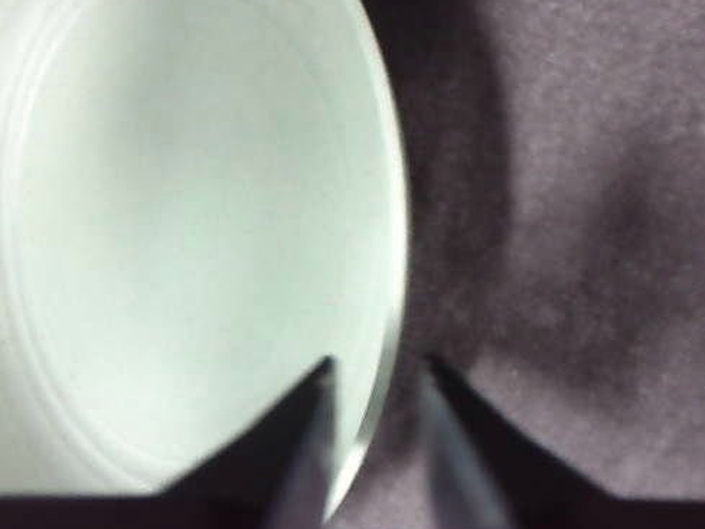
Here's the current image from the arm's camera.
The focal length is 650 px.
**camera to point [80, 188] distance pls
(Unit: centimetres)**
Looks like 22.7 cm.

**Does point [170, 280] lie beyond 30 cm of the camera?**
Nope

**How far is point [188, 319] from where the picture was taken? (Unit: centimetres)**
Close to 20.0 cm.

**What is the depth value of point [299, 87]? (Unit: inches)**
Point [299, 87] sits about 6.6 in away.

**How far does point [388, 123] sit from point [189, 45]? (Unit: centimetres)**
Somewhere around 9.0 cm.

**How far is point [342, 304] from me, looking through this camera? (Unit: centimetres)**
16.4 cm from the camera.

